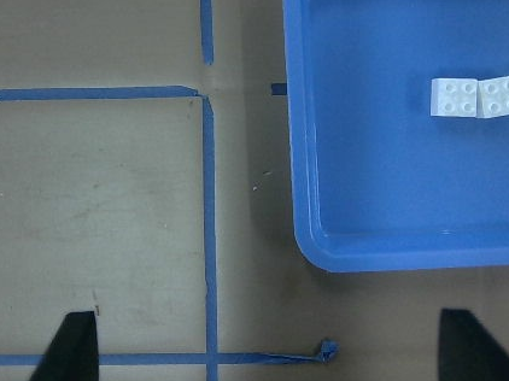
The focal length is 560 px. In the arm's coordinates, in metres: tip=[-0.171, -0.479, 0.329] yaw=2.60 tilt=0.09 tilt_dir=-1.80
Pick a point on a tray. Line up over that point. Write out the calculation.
Tray: at (402, 188)
Where the gripper would land: (252, 171)
Gap right in the picture ≈ 0.131 m
Gap up in the picture ≈ -0.016 m
Picture right, in the arm's axes = (cos(yaw), sin(yaw)) = (cos(2.60), sin(2.60)) = (-0.857, 0.516)
Picture up, in the arm's axes = (-sin(yaw), cos(yaw)) = (-0.516, -0.857)
Move = gap right × picture right + gap up × picture up = 0.131 × (-0.857, 0.516) + (-0.016) × (-0.516, -0.857) = (-0.104, 0.081) m
New position = tip + move = (-0.171, -0.479) + (-0.104, 0.081) = (-0.275, -0.398) m
Length of the move = √((-0.104)² + 0.081²) = 0.132 m
Lined up already (within 0.02 m)? 0.132 ≥ 0.02, so no
